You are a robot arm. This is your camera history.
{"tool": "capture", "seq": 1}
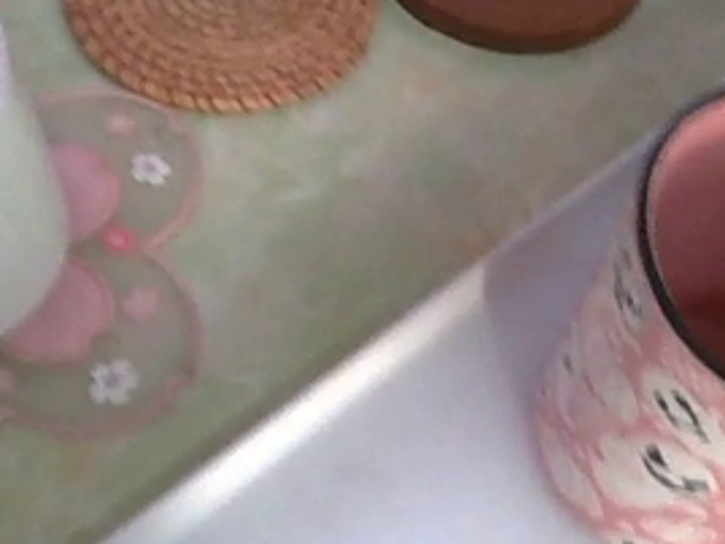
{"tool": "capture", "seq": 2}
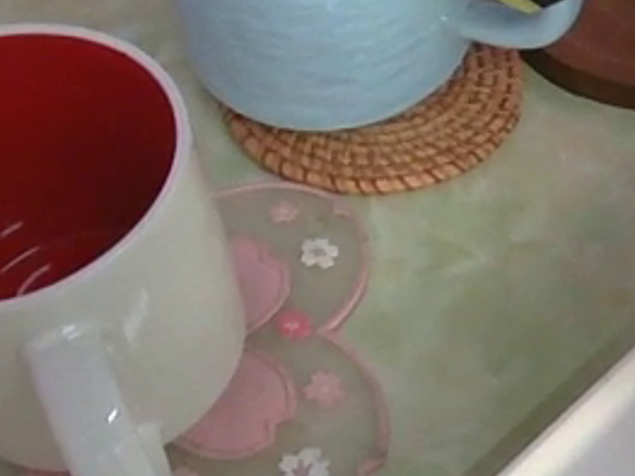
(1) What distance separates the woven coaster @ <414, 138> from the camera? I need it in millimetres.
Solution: approx. 324 mm
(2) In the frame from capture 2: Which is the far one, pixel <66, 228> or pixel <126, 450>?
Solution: pixel <66, 228>
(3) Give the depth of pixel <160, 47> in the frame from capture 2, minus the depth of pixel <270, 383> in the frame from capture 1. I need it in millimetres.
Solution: 50 mm
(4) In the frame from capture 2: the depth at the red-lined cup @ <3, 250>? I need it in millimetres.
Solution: approx. 284 mm
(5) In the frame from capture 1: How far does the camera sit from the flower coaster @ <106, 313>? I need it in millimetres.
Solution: approx. 329 mm
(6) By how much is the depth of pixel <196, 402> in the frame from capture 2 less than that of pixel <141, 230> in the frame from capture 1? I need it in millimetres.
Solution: 88 mm
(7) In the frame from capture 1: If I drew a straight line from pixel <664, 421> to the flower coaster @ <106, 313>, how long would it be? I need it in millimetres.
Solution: approx. 178 mm
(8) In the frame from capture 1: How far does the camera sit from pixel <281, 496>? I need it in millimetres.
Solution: approx. 302 mm
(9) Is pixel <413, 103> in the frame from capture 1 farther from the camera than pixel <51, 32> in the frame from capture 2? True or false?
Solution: true
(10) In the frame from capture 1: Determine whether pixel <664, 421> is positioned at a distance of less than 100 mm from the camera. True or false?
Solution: false
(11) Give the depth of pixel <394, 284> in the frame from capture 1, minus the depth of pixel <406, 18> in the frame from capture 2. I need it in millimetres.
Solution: 50 mm
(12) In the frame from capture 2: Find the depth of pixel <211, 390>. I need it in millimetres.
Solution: approx. 259 mm
